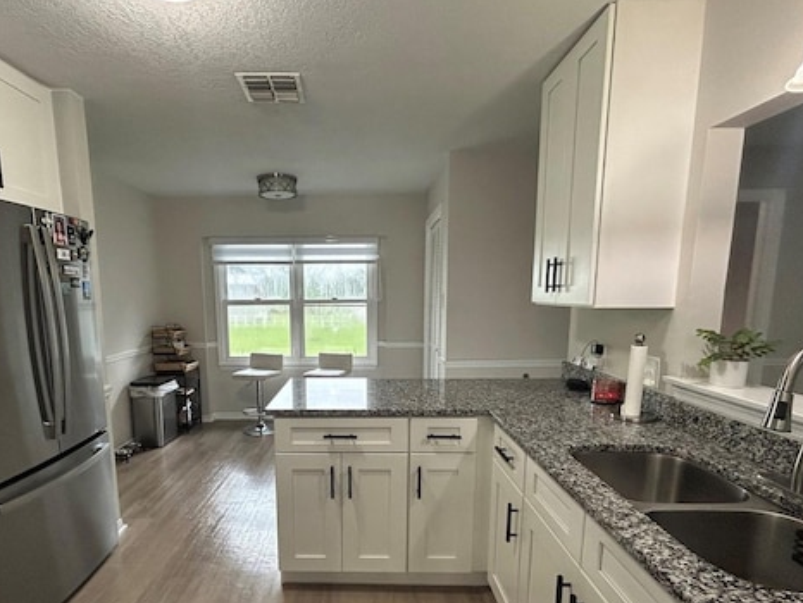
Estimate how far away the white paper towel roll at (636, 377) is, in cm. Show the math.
Endpoints: (642, 334), (629, 421)
Actual span ~ 35.7 cm
Span in pixels = sqrt((642 - 629)**2 + (421 - 334)**2) = 88 px
Focal length ~ 460 px
Distance = focal length * actual span / span in pixels = 460 * 35.7 / 88 = 186.6 cm
